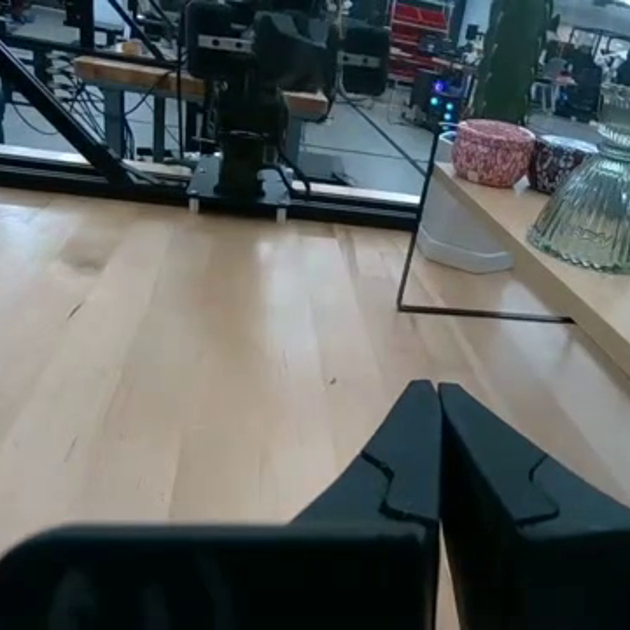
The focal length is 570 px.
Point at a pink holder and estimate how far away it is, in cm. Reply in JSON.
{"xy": [490, 151], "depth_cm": 42.7}
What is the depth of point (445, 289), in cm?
61.7
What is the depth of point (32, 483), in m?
0.291
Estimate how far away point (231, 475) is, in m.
0.322
